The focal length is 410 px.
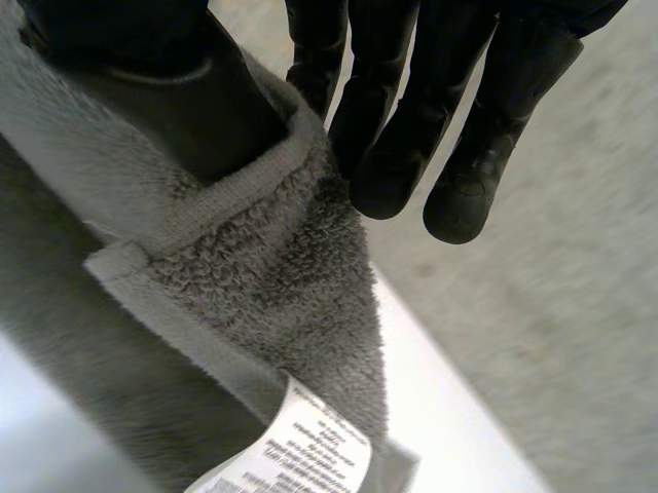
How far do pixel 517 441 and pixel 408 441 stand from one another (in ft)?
1.062

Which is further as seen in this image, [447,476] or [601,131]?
[601,131]

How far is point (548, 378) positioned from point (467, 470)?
0.236 m

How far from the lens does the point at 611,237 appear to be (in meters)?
0.584

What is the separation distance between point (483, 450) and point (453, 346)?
17.6cm

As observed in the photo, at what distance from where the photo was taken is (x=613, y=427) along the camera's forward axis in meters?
0.593

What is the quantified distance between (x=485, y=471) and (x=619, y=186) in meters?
0.440

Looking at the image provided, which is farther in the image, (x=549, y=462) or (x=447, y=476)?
(x=549, y=462)

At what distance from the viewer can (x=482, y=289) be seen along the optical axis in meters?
0.672

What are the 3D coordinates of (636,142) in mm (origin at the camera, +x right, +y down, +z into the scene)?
(440, -143, 566)

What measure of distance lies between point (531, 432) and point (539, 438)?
1.3cm

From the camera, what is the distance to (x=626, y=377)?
58.2 cm

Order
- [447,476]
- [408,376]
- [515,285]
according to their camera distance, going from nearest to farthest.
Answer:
[447,476], [408,376], [515,285]

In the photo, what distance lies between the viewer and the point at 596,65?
1.916 ft

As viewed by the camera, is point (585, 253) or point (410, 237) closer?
point (585, 253)

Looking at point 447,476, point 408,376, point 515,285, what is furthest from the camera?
point 515,285

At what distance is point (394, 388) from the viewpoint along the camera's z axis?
506mm

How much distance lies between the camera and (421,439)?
46.8 centimetres

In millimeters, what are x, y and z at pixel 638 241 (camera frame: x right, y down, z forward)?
(445, -2, 569)

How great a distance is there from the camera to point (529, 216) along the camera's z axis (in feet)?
2.079

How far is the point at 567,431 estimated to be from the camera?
622mm

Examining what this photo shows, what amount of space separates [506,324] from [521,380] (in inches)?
3.66

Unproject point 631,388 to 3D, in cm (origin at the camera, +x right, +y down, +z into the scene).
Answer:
(44.3, 21.1, 58.0)
